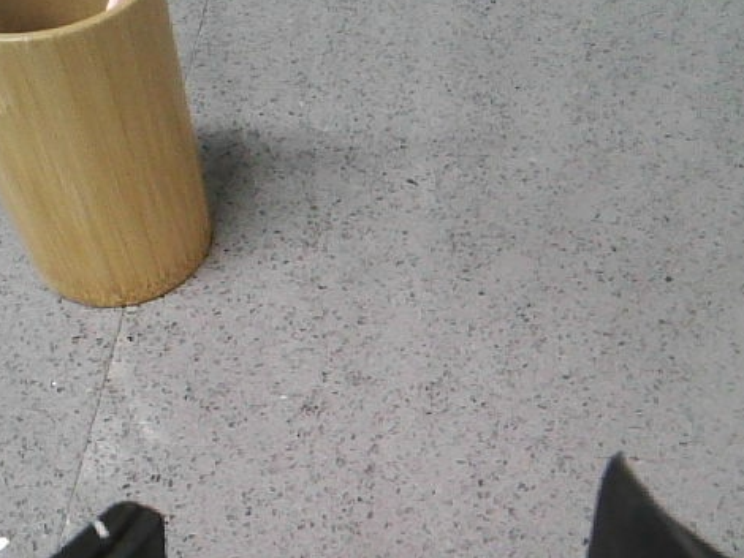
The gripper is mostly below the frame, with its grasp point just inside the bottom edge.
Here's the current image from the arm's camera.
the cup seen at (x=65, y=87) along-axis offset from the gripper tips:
16 centimeters
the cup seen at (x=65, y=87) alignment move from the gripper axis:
10 centimeters to the left, then 6 centimeters up
